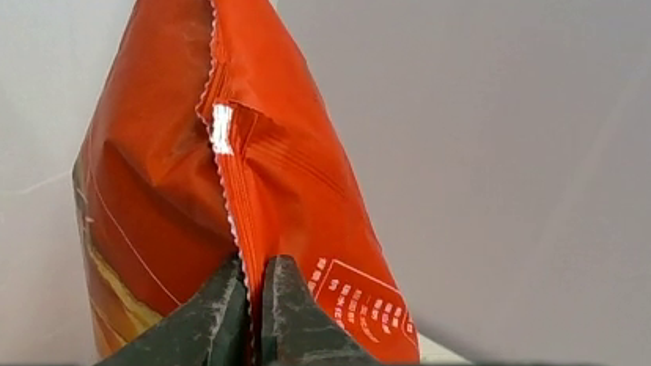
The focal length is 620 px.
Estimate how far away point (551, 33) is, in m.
0.58
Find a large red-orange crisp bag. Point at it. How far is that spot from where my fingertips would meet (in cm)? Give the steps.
Where the fingertips would meet: pixel (259, 267), depth ≈ 14.9 cm
Large red-orange crisp bag: pixel (279, 161), depth ≈ 14.2 cm
Forward = object depth - fingertip depth = 14.2 - 14.9 = -0.7 cm
Right of the fingertips ≈ 0.5 cm
Down from the fingertips ≈ -2.5 cm
Total distance = √(forward² + right² + down²) = √((-0.7)² + 0.5² + (-2.5)²) = 2.6 cm
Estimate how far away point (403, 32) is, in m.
0.66
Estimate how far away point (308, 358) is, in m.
0.08
